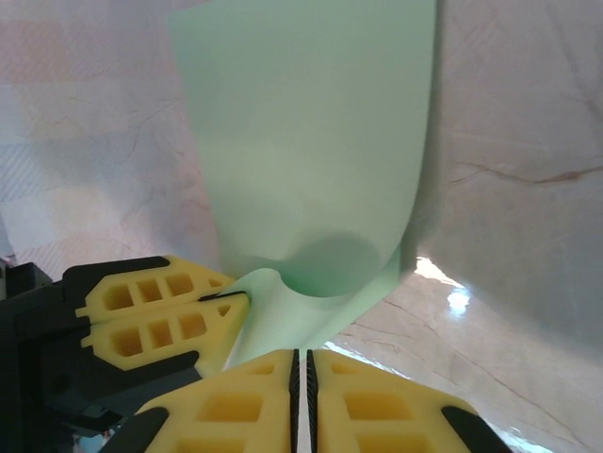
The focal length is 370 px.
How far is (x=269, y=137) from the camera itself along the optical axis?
0.134 metres

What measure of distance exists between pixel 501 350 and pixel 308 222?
7.1cm

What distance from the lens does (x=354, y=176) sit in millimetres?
115

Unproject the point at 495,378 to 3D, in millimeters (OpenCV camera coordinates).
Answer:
(57, 43, 105)

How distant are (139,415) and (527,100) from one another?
0.098 meters

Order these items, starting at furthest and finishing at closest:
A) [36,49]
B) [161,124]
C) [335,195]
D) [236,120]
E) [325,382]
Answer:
1. [36,49]
2. [161,124]
3. [236,120]
4. [335,195]
5. [325,382]

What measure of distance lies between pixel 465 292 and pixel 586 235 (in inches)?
1.27

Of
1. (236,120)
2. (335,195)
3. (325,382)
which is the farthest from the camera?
(236,120)

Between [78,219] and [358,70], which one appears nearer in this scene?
[358,70]

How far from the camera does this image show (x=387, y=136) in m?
0.104

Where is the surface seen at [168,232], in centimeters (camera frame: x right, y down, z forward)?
(-7.3, 0.3, 20.9)

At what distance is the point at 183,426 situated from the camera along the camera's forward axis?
5.7 cm

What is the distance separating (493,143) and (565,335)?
0.163 ft

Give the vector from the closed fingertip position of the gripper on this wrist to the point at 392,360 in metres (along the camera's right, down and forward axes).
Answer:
(0.032, 0.011, 0.036)

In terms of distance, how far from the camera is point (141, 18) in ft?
0.539

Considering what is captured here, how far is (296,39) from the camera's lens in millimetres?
114

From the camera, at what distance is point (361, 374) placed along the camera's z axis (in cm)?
7.4

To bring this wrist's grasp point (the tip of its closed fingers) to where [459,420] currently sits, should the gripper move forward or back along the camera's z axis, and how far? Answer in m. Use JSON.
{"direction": "back", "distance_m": 0.035}

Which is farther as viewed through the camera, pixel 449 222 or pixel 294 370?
pixel 449 222

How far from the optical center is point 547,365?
0.094m

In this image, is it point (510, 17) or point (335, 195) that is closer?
point (510, 17)

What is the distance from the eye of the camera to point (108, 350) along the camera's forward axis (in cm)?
12.5

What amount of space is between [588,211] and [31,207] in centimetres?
48.6

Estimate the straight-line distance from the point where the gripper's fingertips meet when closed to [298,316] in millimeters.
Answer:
51

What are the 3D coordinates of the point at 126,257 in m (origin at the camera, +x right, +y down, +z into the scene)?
(-0.121, 0.021, 0.262)

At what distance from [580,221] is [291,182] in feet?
0.279

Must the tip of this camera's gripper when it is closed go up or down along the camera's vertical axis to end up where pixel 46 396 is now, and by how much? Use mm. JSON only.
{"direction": "down", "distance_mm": 18}
